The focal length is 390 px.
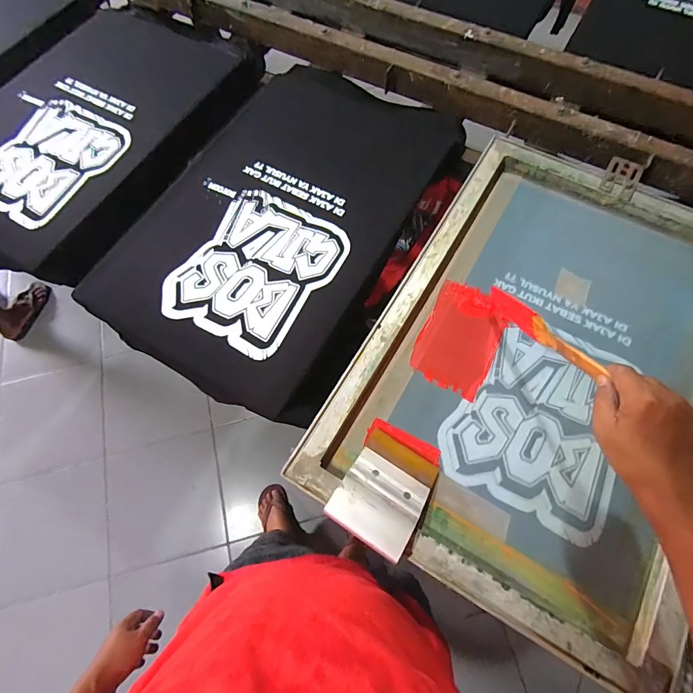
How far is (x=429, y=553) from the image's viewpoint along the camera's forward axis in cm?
44.6

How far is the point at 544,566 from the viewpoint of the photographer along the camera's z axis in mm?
466

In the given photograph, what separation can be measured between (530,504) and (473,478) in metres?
0.075

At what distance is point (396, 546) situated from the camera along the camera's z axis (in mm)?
425

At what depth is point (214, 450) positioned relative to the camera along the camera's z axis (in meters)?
1.416

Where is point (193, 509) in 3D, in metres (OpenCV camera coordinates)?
(-0.532, 0.566, 1.341)

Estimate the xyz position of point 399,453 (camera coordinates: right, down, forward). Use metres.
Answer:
(0.070, 0.142, 0.512)

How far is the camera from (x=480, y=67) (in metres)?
0.774

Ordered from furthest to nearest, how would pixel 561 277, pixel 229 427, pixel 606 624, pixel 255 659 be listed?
pixel 229 427, pixel 561 277, pixel 606 624, pixel 255 659

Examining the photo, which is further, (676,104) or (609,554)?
(676,104)

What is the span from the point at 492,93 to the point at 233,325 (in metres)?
0.617

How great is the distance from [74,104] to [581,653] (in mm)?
1188

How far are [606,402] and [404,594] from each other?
1.239 feet

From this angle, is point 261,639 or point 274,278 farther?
point 274,278

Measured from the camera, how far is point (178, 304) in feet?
1.980

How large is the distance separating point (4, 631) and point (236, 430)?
3.127ft

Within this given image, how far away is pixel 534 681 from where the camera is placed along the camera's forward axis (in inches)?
43.76

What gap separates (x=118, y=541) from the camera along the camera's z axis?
1.270 meters

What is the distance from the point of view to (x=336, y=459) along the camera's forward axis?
51.2 cm

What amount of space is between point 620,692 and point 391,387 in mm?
399

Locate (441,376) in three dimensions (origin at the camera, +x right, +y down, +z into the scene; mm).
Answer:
(135, 43, 551)

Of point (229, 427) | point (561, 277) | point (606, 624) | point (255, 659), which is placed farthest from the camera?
point (229, 427)

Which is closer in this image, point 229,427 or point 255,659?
point 255,659
